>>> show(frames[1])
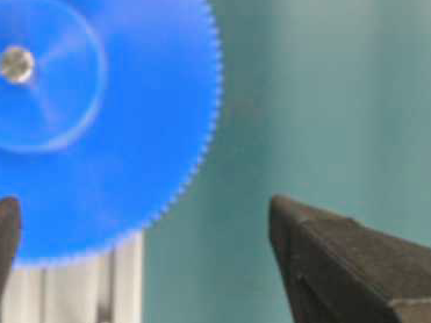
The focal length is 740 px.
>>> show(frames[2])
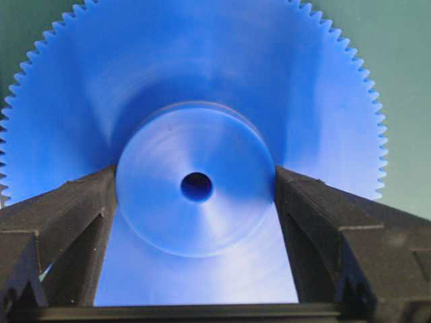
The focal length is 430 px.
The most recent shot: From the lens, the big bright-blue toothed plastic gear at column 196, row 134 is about 156 mm away.
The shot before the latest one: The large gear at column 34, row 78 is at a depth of 288 mm.
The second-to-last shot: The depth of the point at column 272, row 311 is 346 mm.
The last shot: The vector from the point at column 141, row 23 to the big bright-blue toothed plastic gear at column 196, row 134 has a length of 46 mm.
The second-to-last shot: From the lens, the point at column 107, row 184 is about 298 mm away.
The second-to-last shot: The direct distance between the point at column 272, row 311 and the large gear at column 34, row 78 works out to 154 mm.
